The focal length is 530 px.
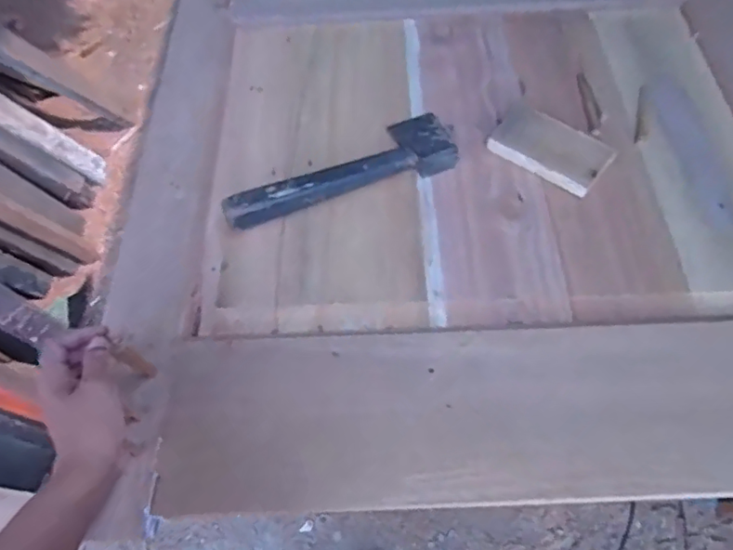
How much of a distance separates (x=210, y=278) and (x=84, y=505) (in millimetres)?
303

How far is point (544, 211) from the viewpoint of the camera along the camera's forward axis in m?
0.720

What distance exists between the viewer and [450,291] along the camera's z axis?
2.203 ft

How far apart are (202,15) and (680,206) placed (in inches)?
31.33

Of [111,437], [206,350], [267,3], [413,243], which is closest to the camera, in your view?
[111,437]

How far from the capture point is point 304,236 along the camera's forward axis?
70.6 centimetres

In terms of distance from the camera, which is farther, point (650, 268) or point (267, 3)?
point (267, 3)

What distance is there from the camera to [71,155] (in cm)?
167.2

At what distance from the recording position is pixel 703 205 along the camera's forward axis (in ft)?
2.379

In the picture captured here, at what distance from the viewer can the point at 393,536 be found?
4.186ft

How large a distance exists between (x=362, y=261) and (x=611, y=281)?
319 mm

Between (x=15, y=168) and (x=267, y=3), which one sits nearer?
(x=267, y=3)

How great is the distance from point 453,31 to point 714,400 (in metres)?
0.688

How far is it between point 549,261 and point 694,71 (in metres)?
0.458

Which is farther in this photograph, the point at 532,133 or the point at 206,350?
the point at 532,133

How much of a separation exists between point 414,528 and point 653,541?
0.584m

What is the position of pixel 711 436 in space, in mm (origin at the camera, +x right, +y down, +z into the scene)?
(348, 162, 530)

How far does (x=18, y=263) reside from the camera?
1.541 meters

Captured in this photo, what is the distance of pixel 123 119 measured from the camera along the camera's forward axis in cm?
189.8

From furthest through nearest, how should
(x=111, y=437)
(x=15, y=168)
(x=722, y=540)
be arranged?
(x=15, y=168) > (x=722, y=540) > (x=111, y=437)

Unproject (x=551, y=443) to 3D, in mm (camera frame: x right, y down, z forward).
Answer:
(196, 178, 559)

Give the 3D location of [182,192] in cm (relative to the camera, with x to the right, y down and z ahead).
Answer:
(-25.4, -11.4, 74.5)

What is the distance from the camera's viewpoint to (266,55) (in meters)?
0.878
